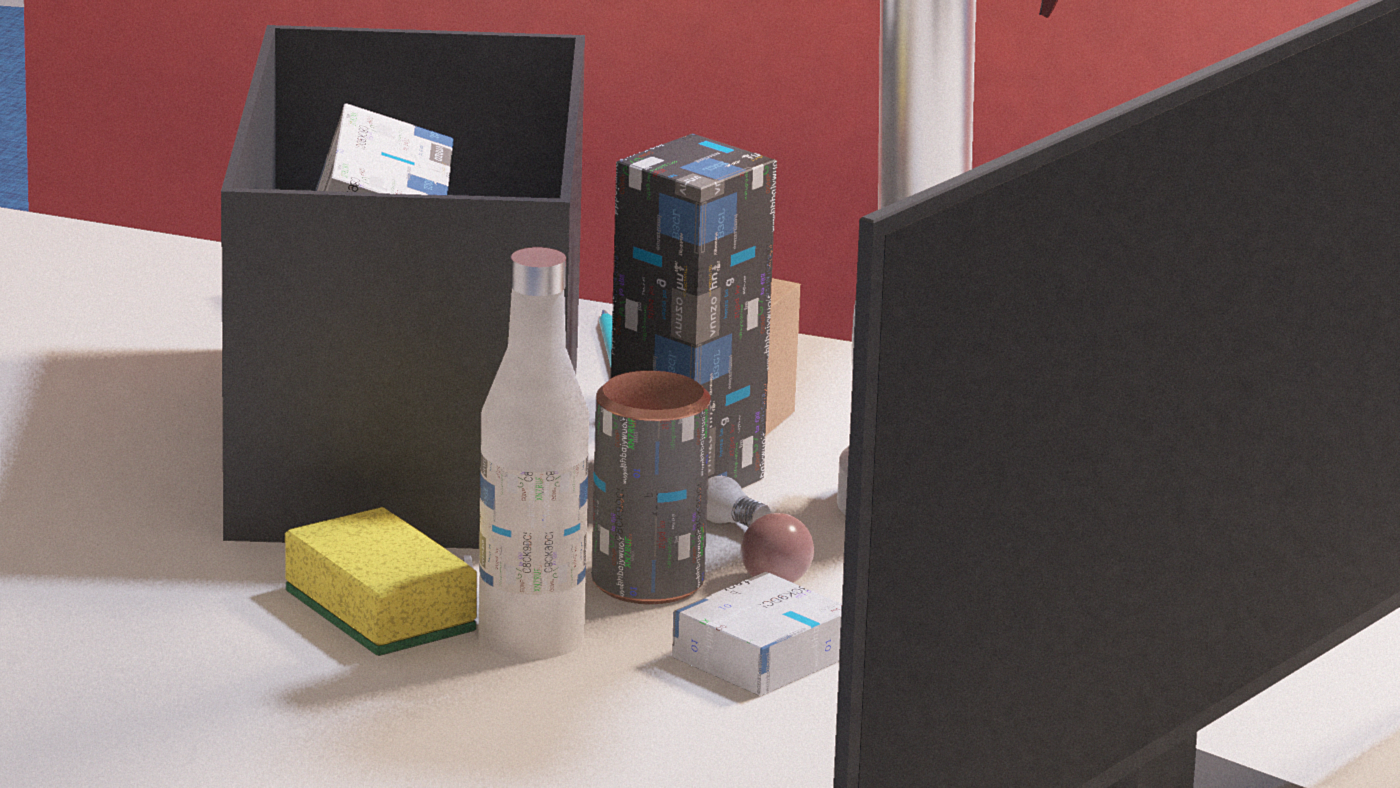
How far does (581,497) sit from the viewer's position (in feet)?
9.083

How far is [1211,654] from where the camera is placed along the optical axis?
2551mm

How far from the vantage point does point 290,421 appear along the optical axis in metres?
2.894

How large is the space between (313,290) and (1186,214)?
2.117 ft

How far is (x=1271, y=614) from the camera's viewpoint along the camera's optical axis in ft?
8.502

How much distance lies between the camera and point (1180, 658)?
252.5cm

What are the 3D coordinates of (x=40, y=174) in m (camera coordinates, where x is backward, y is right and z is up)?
(-3.747, -0.499, 0.166)

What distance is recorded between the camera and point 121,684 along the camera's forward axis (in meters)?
2.744

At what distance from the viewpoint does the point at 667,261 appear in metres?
2.936

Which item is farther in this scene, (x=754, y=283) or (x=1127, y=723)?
(x=754, y=283)

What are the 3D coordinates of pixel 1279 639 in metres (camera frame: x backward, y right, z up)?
(-2.606, 0.305, -0.129)

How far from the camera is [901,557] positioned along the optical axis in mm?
2286

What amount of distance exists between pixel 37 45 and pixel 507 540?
3.529ft

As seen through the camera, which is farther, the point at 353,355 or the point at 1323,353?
the point at 353,355

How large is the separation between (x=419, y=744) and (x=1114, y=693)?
41.7 cm

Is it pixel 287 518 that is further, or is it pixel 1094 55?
pixel 1094 55

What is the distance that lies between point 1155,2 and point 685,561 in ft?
2.402
